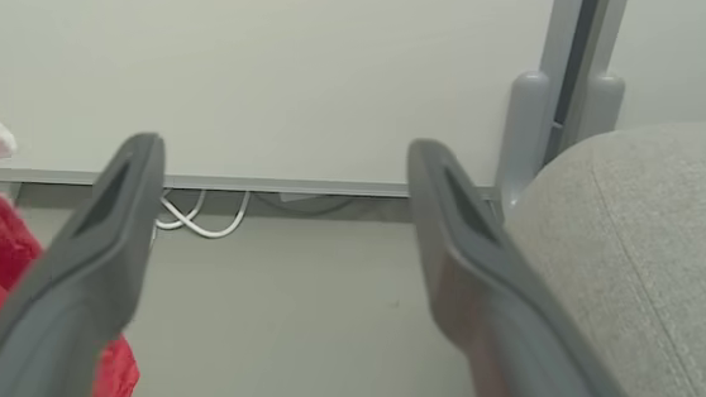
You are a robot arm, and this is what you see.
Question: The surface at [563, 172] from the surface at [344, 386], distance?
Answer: approx. 34.8 cm

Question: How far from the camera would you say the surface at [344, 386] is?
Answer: approx. 65.8 cm

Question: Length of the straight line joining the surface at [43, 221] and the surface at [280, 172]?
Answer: approx. 34.0 cm

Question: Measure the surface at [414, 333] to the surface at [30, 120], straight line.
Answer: approx. 52.8 cm

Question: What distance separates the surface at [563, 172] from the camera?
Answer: approx. 42.0 cm

